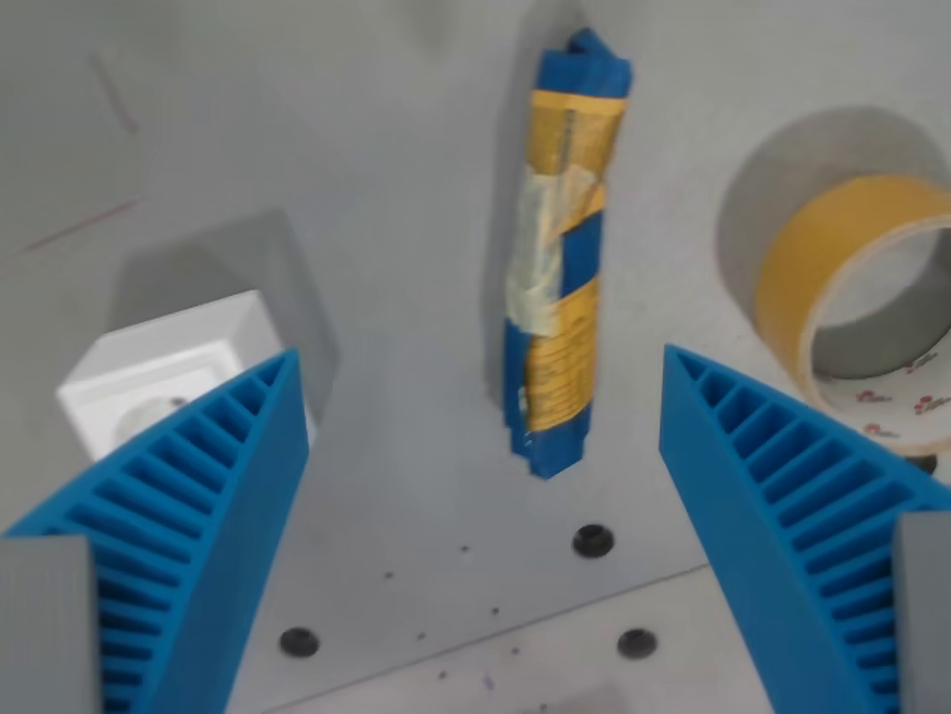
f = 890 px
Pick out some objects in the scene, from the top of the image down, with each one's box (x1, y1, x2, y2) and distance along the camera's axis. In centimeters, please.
blue and yellow packet: [502, 30, 633, 479]; 27.7 cm
yellow tape roll: [755, 176, 951, 455]; 33.3 cm
white box: [56, 292, 284, 461]; 30.2 cm

